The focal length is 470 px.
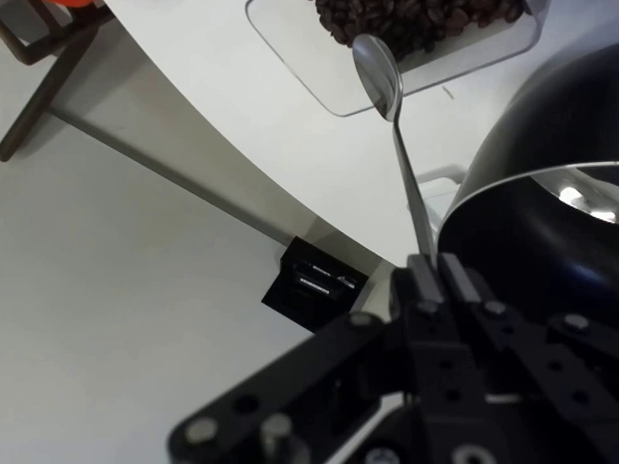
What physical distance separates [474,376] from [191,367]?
1.195m

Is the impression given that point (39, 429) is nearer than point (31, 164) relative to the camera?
Yes

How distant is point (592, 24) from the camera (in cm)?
23.7

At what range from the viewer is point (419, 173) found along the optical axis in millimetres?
422

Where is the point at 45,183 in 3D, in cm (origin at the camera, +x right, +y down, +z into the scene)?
(-73.0, -13.5, 137.2)

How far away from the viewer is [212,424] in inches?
3.44

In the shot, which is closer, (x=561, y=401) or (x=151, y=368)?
(x=561, y=401)

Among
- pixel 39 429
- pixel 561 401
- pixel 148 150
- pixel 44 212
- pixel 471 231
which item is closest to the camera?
pixel 561 401

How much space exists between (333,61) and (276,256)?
1013mm

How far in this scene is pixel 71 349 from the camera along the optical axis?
3.880ft

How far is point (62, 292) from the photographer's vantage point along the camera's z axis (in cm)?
124.1

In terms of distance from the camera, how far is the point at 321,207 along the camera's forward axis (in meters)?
0.593

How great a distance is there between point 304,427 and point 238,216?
131.5cm

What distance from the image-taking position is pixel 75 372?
1162mm

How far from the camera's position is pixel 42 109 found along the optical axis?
1.384 metres

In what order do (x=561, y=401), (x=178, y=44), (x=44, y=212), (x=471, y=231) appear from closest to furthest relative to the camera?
(x=561, y=401)
(x=471, y=231)
(x=178, y=44)
(x=44, y=212)

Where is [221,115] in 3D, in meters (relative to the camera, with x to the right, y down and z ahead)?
(-0.097, -0.130, 0.536)

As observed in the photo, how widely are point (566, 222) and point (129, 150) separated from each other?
4.437 ft

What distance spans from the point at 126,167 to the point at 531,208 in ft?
4.277

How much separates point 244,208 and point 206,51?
0.963 metres

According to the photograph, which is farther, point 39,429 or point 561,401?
point 39,429

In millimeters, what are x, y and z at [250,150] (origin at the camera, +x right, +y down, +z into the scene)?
(-69, -97, 569)

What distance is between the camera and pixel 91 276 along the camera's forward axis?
4.170 ft
